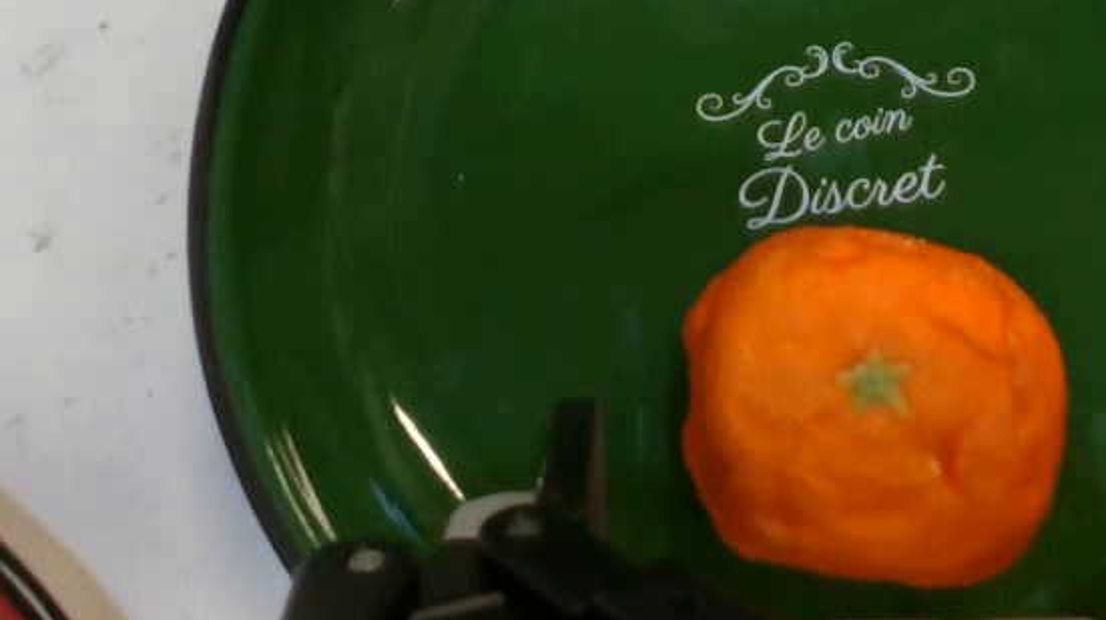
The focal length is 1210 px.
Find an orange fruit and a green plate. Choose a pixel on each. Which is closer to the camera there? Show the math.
Orange fruit: pixel (876, 426), depth ≈ 18.3 cm
Green plate: pixel (595, 15), depth ≈ 24.5 cm
Compare the depths: 18.3 < 24.5
Answer: orange fruit
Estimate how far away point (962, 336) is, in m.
0.186
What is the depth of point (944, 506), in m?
0.182
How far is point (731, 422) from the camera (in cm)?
18.9
